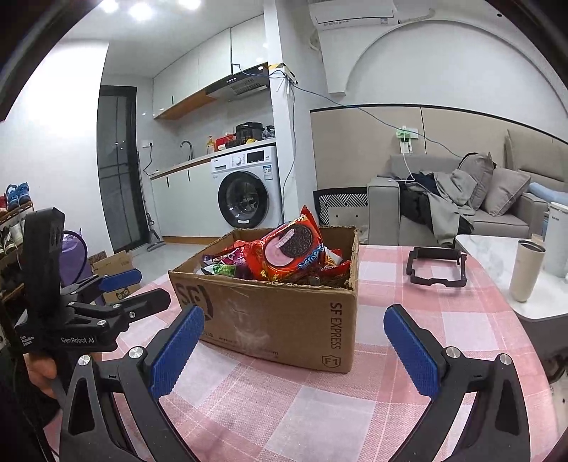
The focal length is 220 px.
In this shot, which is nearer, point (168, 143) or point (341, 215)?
point (341, 215)

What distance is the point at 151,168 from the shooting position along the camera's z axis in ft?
7.506

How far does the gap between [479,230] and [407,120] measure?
1.189 metres

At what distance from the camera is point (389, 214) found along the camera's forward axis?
1165 millimetres

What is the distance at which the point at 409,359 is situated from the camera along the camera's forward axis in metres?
0.073

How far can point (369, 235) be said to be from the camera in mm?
1276

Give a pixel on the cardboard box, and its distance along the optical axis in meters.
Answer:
[280, 320], 0.177 meters

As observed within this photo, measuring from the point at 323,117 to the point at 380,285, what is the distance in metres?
1.981

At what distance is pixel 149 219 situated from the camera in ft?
7.746

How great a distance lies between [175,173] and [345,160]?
5.935 ft

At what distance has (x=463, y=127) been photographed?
133.0 cm

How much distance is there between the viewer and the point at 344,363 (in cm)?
17.6

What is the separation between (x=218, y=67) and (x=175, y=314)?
2.407m

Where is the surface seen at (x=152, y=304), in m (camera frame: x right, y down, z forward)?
(-0.113, 0.046, 0.143)

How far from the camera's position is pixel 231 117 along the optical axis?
217.5cm

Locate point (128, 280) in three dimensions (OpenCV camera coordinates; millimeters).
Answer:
(-204, 42, 209)

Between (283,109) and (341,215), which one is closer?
(283,109)

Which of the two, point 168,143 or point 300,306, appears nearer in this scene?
point 300,306
